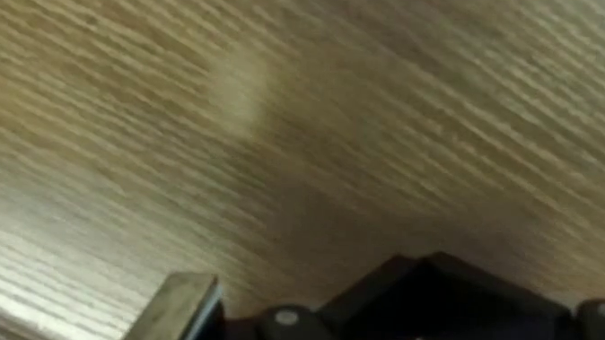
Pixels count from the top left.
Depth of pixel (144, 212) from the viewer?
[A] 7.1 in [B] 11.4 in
A
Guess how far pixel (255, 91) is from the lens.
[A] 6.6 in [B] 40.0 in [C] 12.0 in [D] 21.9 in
A
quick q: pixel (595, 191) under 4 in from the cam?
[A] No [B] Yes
A
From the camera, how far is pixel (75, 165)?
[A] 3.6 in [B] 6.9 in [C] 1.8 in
B
